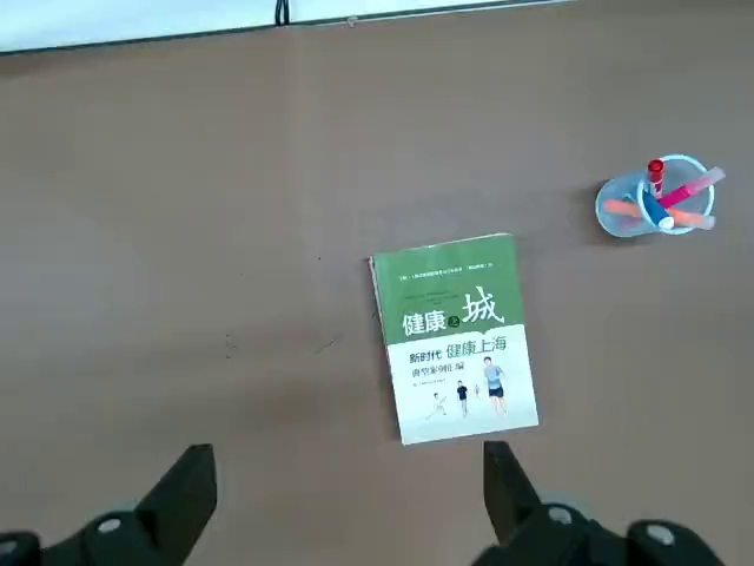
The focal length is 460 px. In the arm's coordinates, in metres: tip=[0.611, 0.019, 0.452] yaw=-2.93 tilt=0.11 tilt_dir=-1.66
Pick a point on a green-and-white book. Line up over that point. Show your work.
Green-and-white book: pixel (456, 335)
Spot straight below the gripper: (362, 324)
Offset right in the picture ≈ 0.116 m
Offset up in the picture ≈ -0.011 m
Picture right, in the arm's axes = (cos(yaw), sin(yaw)) = (cos(-2.93), sin(-2.93)) = (-0.978, -0.210)
Picture up, in the arm's axes = (-sin(yaw), cos(yaw)) = (0.210, -0.978)
Move = offset right × picture right + offset up × picture up = 0.116 × (-0.978, -0.210) + (-0.011) × (0.210, -0.978) = (-0.116, -0.014) m
New position = tip + move = (0.611, 0.019) + (-0.116, -0.014) = (0.495, 0.005) m
Distance to move = √((-0.116)² + (-0.014)²) = 0.117 m
Lined up to begin with (within 0.02 m)? 0.117 ≥ 0.02, so no
